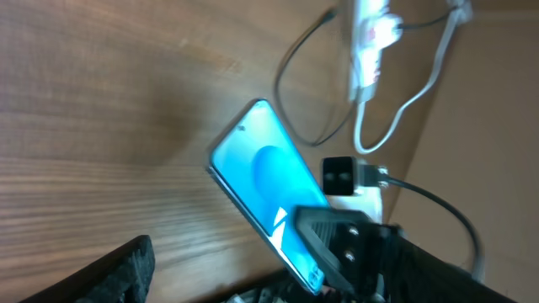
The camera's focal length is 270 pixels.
gripper approach distance the phone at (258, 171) - 86 mm
side offset from the jaws to the phone - 7 mm left
